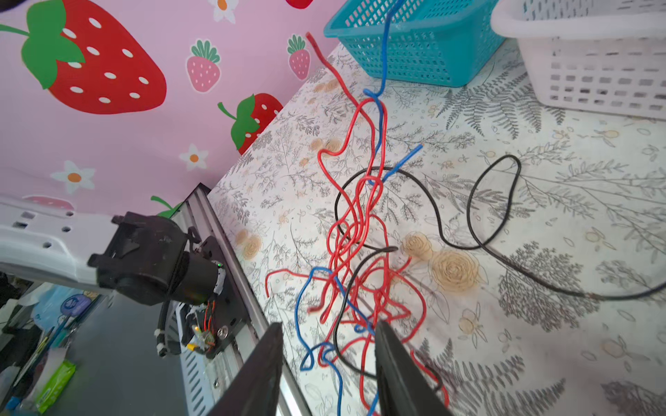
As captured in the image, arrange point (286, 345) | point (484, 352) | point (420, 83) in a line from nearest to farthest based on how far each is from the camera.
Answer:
point (484, 352) < point (286, 345) < point (420, 83)

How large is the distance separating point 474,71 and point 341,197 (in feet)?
0.750

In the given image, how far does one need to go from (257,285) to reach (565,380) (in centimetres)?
31.1

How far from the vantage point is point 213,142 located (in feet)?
1.886

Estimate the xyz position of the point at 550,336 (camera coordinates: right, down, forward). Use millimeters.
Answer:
(156, 89, 164)

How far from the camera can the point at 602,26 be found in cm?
14.3

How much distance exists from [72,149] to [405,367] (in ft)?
2.115

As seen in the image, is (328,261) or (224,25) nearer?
(328,261)

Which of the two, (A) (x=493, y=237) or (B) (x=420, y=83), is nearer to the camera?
(A) (x=493, y=237)

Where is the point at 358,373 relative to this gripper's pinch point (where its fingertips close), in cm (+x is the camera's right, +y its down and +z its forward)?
(2.8, 9.6, 11.9)

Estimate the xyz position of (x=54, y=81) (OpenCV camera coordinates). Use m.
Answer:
(-0.467, -0.193, 0.396)

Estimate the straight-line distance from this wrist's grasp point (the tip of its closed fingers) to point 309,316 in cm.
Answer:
18.7

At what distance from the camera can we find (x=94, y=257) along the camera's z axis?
23.9cm

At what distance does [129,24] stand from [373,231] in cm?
54.7

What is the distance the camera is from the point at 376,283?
0.805 feet

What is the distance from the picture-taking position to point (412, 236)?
250 millimetres

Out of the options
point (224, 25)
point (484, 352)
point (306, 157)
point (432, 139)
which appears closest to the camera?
point (484, 352)

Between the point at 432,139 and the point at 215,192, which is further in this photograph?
the point at 215,192

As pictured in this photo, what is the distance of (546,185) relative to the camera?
21.1cm

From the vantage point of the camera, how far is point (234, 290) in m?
0.335

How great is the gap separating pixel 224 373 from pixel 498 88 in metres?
0.465

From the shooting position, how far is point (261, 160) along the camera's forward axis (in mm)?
498

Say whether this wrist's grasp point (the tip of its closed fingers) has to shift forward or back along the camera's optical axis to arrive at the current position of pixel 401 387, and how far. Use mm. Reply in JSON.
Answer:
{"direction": "back", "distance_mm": 32}

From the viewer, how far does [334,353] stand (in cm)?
23.2

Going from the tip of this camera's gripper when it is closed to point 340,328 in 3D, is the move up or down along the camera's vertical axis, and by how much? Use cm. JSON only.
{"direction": "down", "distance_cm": 7.1}

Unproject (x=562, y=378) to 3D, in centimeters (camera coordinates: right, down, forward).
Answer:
(15.3, 10.8, 15.3)

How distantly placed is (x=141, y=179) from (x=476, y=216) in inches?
25.14
